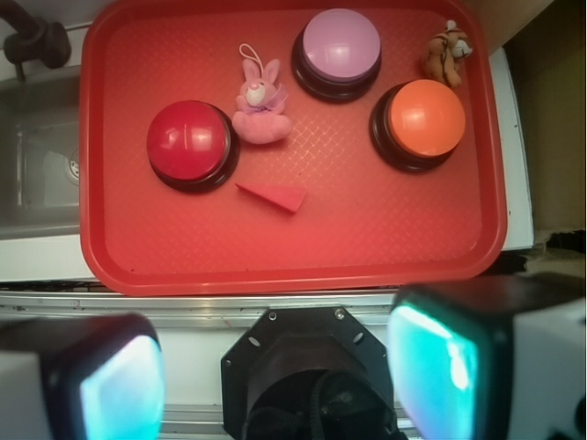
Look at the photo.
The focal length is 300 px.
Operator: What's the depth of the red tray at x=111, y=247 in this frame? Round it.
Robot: 30 cm
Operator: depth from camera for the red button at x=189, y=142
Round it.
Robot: 27 cm
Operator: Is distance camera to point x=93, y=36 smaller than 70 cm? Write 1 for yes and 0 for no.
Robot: 1
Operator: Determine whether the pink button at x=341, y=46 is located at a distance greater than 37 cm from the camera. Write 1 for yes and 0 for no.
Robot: 0
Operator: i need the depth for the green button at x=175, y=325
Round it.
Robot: I don't see any green button in this image.
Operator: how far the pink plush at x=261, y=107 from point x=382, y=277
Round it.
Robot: 19 cm
